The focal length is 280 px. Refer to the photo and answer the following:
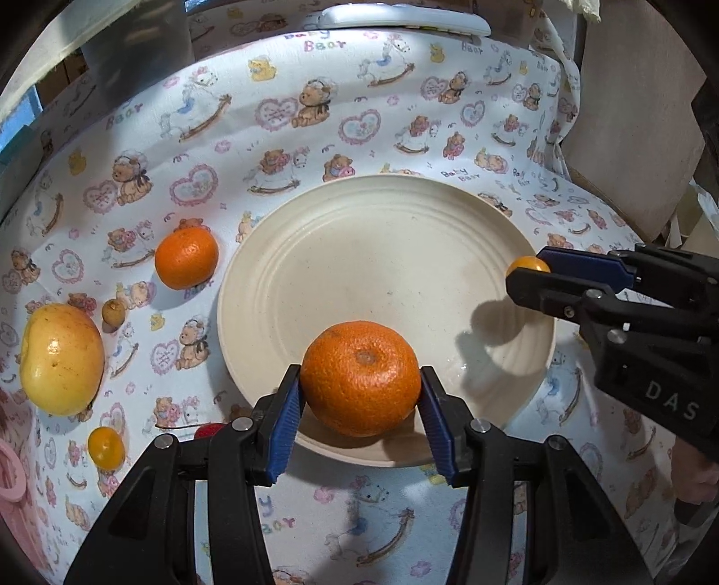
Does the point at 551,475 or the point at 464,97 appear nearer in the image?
the point at 551,475

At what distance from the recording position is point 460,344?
0.14 m

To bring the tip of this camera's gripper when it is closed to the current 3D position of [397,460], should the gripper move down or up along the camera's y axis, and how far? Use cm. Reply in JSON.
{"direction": "down", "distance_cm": 2.8}

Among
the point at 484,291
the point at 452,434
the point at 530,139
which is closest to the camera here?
the point at 452,434

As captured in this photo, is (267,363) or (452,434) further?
(267,363)

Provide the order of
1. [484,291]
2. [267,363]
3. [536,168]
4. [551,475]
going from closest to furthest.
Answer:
[551,475] → [267,363] → [484,291] → [536,168]

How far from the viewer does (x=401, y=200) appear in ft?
0.66

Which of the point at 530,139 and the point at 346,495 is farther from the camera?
the point at 530,139

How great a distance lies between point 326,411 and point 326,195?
156mm

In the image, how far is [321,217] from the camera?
0.643 feet

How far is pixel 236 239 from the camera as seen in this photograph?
20.4cm

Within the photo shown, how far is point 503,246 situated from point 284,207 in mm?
157

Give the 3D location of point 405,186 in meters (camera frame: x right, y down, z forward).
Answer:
(0.037, -0.088, 0.199)

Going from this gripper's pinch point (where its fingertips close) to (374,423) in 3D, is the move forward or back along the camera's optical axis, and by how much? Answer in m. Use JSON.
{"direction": "back", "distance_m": 0.036}

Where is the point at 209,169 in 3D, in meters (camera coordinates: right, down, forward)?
(-0.100, -0.088, 0.151)

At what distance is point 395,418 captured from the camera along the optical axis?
96 millimetres

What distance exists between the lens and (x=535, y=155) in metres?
0.28

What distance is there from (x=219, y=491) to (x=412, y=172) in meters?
0.27

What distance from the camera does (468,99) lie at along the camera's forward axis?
0.647 ft

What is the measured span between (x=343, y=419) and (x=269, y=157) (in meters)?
0.17

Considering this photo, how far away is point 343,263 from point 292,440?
119 millimetres

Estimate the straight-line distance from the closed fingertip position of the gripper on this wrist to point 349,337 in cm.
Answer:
3.3

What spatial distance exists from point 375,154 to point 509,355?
0.626ft

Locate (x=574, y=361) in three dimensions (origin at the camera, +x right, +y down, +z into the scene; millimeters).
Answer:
(138, 39, 133)

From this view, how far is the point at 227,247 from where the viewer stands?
0.660 ft

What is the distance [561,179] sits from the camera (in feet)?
0.95

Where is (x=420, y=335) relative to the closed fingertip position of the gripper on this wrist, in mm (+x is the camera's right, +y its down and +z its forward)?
(35, -15, 18)
